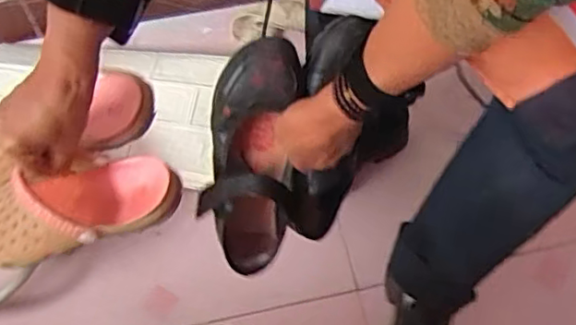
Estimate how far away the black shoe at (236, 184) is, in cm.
60.9
